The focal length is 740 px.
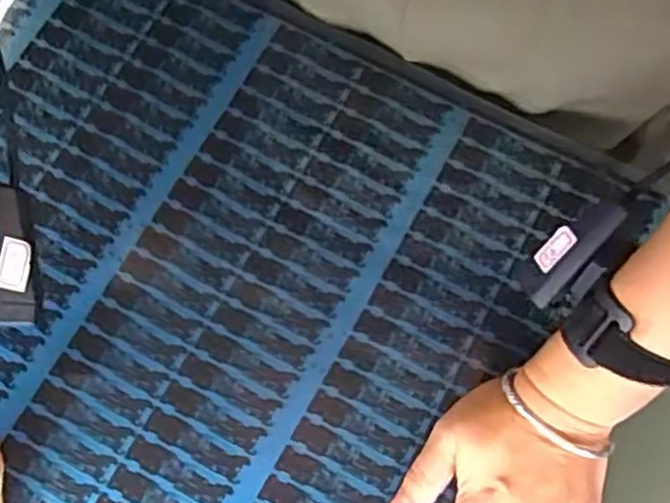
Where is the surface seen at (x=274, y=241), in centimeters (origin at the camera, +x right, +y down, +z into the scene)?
(-4.0, -0.6, 47.2)

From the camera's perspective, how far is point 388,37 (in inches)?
19.29

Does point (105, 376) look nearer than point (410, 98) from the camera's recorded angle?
Yes

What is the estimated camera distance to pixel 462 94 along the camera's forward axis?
528 millimetres

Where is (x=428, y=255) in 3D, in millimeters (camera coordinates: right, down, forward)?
(59, 4, 481)

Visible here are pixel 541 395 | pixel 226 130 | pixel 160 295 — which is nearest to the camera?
pixel 541 395

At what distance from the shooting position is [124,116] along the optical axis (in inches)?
19.61

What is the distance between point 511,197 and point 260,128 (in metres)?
0.17

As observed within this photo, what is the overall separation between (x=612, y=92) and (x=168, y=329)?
0.32m

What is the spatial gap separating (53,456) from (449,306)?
10.13 inches

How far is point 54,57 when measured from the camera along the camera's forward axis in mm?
514

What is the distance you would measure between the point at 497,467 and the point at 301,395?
0.12 meters

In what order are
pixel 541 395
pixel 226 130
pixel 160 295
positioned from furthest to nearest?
1. pixel 226 130
2. pixel 160 295
3. pixel 541 395

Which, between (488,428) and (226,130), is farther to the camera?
(226,130)

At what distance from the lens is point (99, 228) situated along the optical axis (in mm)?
468

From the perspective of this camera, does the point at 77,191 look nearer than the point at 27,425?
No

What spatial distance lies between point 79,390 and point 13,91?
0.717 ft

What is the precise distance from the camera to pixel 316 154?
1.641 ft

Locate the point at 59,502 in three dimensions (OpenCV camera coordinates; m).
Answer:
(-0.159, 0.145, 0.403)

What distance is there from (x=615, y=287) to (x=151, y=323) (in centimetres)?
26.0

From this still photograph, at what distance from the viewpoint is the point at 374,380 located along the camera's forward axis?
44.3 cm

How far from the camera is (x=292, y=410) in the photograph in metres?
0.43

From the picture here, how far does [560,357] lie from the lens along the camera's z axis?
0.39 m
